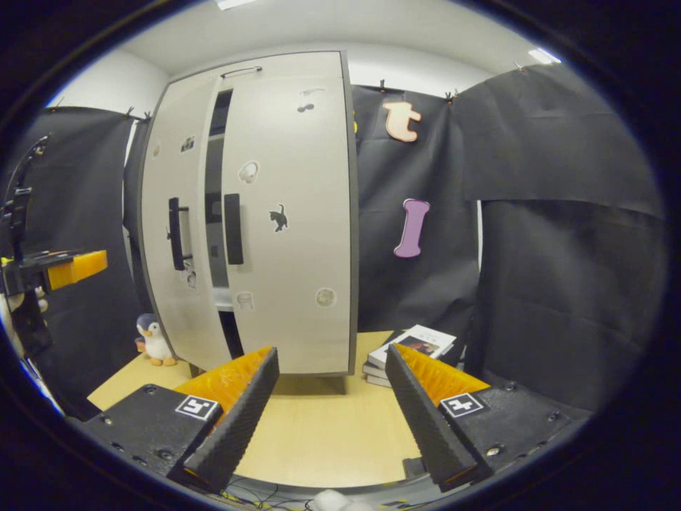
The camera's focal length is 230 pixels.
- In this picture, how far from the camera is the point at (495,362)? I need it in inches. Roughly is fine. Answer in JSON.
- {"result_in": 28}
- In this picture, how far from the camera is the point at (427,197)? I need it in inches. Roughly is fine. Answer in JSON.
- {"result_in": 37}
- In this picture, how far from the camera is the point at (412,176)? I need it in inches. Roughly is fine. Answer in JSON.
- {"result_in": 36}
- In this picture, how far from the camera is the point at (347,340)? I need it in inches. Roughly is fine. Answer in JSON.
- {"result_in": 18}
